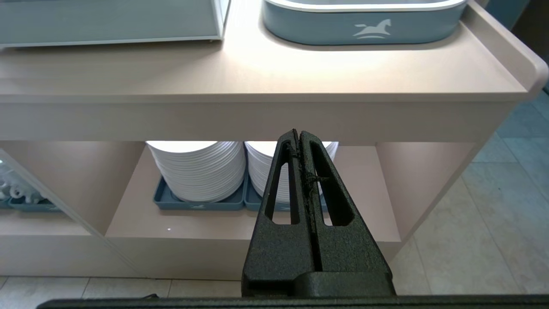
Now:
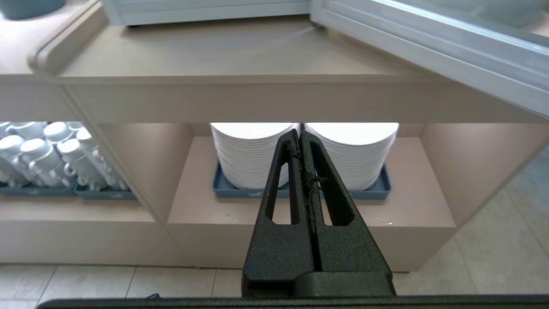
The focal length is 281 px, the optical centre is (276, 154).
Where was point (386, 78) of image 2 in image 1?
[278, 100]
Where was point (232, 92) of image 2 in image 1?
[121, 113]
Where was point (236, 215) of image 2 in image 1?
[181, 227]
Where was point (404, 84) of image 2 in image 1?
[300, 106]
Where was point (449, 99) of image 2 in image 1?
[354, 121]
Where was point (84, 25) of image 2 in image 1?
out of view
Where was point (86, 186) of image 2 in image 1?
[23, 198]
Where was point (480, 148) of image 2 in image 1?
[420, 163]
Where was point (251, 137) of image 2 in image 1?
[182, 151]
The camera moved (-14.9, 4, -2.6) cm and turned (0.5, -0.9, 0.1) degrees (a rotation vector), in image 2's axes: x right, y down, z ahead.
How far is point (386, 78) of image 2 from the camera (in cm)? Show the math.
In image 1: (278, 100)
Lens distortion: small
With the camera's turn undone = (278, 100) rotated by (-0.5, 0.9, -0.1) degrees = (282, 103)
Disparity in x = 282 - 386 = -104 px
Pixels from centre = 282 - 276 = 6 px
Depth = (focal length × move right - pixels from centre × move ahead) / disparity = (281 × (-14.9) - 6 × (-2.6)) / (-104) = (-4186.9 - (-15.6)) / (-104) = -4171.3 / (-104) = 40.1 cm
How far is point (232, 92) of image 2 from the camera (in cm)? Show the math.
In image 1: (121, 113)
Lens distortion: small
With the camera's turn undone = (121, 113) rotated by (-0.5, 0.9, -0.1) degrees = (127, 116)
Disparity in x = 127 - 232 = -105 px
Pixels from centre = 127 - 276 = -149 px
Depth = (focal length × move right - pixels from centre × move ahead) / disparity = (281 × (-14.9) - (-149) × (-2.6)) / (-105) = (-4186.9 - 387.4) / (-105) = -4574.3 / (-105) = 43.6 cm
